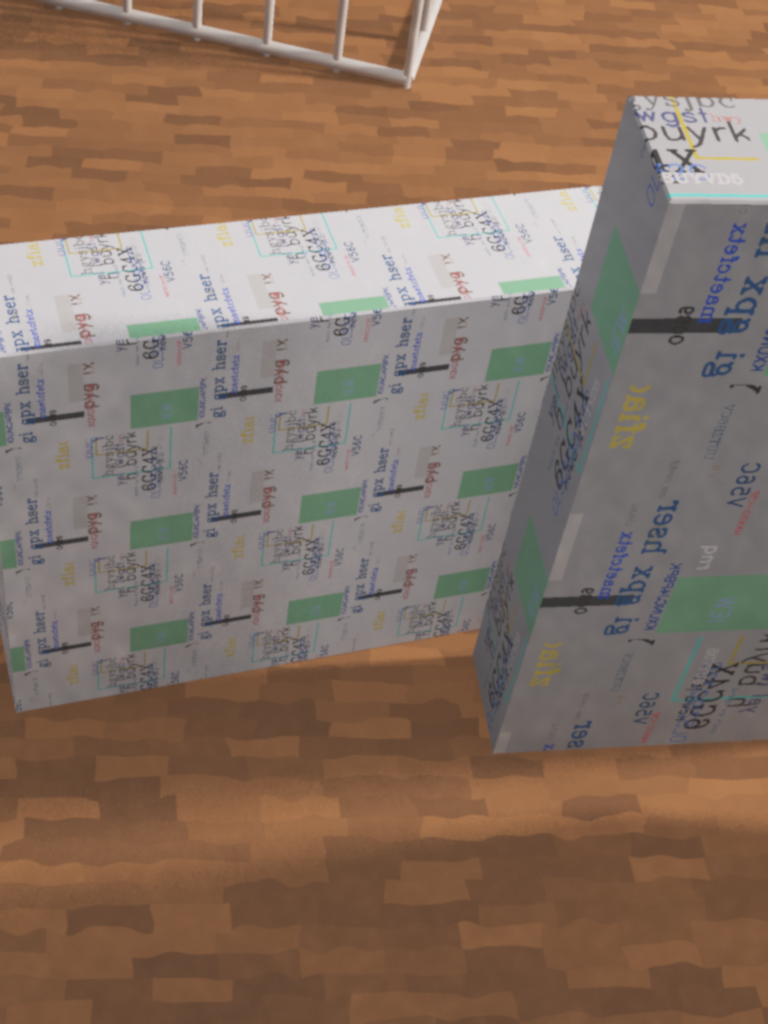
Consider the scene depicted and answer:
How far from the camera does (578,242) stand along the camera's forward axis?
1.898 feet

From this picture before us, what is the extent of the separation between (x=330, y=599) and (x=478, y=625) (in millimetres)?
83

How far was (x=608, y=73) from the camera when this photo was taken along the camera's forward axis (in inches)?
40.31

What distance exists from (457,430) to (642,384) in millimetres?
109

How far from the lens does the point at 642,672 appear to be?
2.092 ft

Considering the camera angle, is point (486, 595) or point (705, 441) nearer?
point (705, 441)

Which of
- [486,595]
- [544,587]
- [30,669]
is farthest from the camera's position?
[486,595]

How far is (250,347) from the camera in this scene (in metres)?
0.536

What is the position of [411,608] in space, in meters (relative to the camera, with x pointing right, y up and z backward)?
(0.012, -0.042, -0.684)

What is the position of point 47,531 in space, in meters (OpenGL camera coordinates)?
(-0.122, -0.007, -0.576)

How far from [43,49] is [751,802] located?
2.032 feet

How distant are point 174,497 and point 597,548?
0.156 metres

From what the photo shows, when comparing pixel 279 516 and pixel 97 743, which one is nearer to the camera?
pixel 279 516

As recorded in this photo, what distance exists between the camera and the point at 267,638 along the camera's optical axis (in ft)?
2.195

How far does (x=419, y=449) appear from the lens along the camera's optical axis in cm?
60.4

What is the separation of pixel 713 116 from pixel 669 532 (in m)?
0.155

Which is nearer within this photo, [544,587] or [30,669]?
[544,587]

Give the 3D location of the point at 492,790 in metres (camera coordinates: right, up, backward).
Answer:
(0.045, -0.116, -0.659)

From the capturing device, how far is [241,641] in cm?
66.5

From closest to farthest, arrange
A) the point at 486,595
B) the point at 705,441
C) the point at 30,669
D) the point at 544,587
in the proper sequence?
the point at 705,441 → the point at 544,587 → the point at 30,669 → the point at 486,595

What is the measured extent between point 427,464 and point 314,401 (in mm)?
66

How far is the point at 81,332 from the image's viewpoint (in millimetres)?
516

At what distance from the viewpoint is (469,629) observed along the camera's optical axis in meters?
0.711
